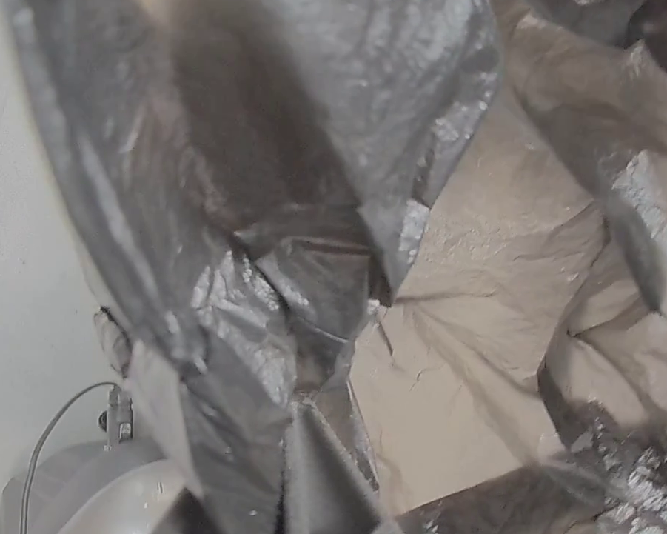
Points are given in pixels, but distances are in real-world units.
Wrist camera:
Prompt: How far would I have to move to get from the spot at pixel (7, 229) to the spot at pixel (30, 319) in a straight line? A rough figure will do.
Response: 112 millimetres.

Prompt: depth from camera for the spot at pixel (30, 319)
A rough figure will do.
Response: 366 millimetres.

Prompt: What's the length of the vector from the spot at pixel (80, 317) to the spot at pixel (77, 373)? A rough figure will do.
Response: 78 millimetres.

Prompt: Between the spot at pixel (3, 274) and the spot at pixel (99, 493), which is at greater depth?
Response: The spot at pixel (3, 274).

